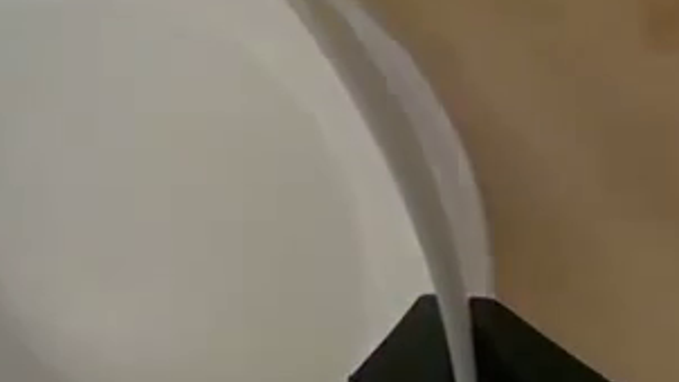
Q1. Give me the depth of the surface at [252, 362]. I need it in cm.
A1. 15.9 centimetres

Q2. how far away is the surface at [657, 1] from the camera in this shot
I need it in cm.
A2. 23.3 centimetres

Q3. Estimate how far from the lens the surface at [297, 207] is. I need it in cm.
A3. 15.3 centimetres

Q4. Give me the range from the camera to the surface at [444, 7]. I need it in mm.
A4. 245 millimetres

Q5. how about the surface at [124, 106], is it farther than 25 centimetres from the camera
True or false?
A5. false

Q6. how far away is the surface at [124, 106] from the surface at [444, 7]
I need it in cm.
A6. 12.7 centimetres

